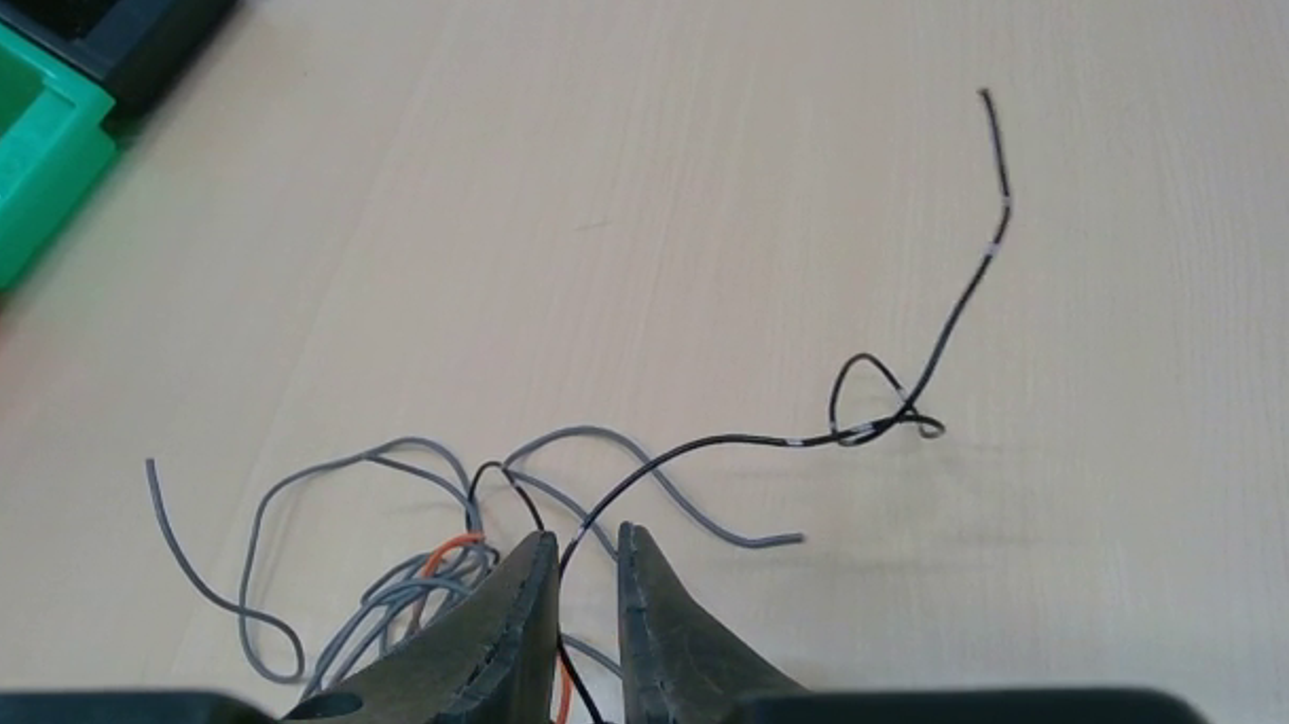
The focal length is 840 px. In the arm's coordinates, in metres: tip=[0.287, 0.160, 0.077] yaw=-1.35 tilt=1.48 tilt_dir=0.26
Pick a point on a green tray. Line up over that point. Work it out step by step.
Green tray: at (22, 140)
Spot straight below the gripper: (699, 660)
Gap right in the image ≈ -0.308 m
Gap up in the image ≈ 0.286 m
Image right, in the arm's axes = (cos(yaw), sin(yaw)) = (cos(-1.35), sin(-1.35)) = (0.219, -0.976)
Image up, in the arm's axes = (-sin(yaw), cos(yaw)) = (0.976, 0.219)
Move = gap right × image right + gap up × image up = -0.308 × (0.219, -0.976) + 0.286 × (0.976, 0.219) = (0.212, 0.363) m
Target = tip + move = (0.287, 0.160) + (0.212, 0.363) = (0.499, 0.523) m
Length of the move = √(0.212² + 0.363²) = 0.420 m
Lined up already (within 0.02 m)? 0.420 ≥ 0.02, so no
